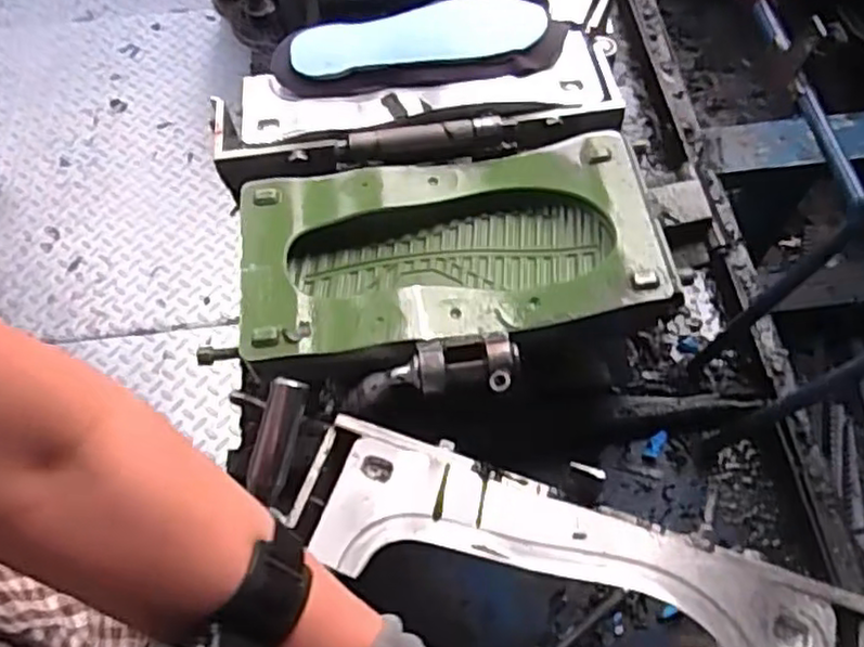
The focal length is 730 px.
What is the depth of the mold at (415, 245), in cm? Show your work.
Opposite edges: (201, 358), (679, 290)
True span ≈ 39.5 cm
Apparent span = √((679 - 201)² + (358 - 290)²) = 483 px
Depth = focal length · true span / apparent span = 730 · 39.5 / 483 = 59.7 cm
